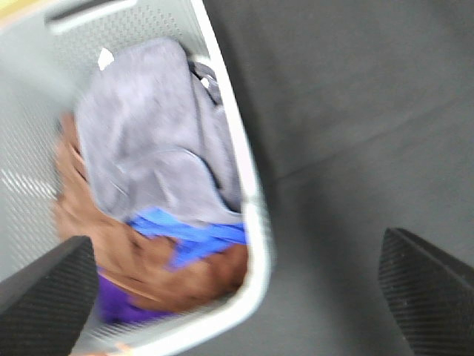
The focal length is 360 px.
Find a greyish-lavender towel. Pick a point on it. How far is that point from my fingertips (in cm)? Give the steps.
Where the fingertips would meet: at (235, 258), depth ≈ 12.1 cm
Greyish-lavender towel: at (157, 150), depth ≈ 43.0 cm
Forward = object depth - fingertip depth = 43.0 - 12.1 = 30.9 cm
Right of the fingertips ≈ -9.2 cm
Down from the fingertips ≈ -4.5 cm
Distance = √(forward² + right² + down²) = √(30.9² + (-9.2)² + (-4.5)²) = 32.6 cm
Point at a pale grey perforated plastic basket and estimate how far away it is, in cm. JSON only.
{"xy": [49, 51], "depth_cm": 47.8}
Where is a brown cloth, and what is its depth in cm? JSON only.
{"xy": [132, 259], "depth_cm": 43.2}
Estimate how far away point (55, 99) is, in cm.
53.0
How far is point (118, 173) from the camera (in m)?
0.448
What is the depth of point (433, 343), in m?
0.094
